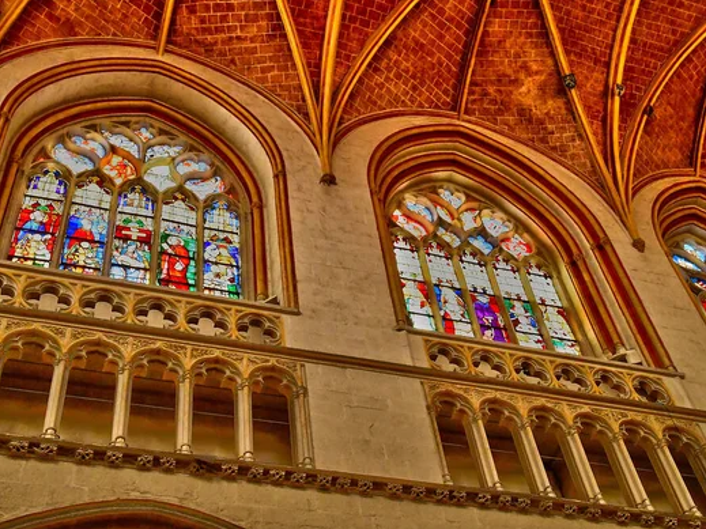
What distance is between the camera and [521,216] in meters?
14.7

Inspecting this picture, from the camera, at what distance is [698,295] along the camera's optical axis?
14.7 m

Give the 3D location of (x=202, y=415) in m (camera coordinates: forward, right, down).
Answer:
(9.44, -1.45, 1.45)

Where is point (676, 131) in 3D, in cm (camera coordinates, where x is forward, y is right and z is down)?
(1637, 543, -224)

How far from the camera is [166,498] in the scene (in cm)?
778

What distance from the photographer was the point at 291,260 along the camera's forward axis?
37.0 ft

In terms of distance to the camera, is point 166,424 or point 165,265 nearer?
point 166,424

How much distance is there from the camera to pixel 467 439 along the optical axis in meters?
9.81

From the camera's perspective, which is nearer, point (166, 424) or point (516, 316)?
point (166, 424)

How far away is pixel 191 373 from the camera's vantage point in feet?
30.3

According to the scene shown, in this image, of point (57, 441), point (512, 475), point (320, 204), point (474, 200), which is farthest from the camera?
point (474, 200)

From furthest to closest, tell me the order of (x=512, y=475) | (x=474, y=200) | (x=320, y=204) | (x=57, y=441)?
(x=474, y=200) → (x=320, y=204) → (x=512, y=475) → (x=57, y=441)

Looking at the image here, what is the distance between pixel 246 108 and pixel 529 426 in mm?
6445

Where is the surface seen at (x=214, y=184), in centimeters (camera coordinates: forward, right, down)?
(1339, -189, -109)

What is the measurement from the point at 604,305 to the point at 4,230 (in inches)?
296

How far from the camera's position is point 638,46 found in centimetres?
1592

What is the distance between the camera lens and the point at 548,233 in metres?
14.5

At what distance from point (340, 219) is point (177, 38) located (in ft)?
14.1

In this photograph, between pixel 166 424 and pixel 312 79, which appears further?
pixel 312 79

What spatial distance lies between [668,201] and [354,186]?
5795 millimetres

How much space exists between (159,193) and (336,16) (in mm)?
3930

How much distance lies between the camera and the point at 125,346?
925 centimetres

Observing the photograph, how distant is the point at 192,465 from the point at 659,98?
11.1 metres
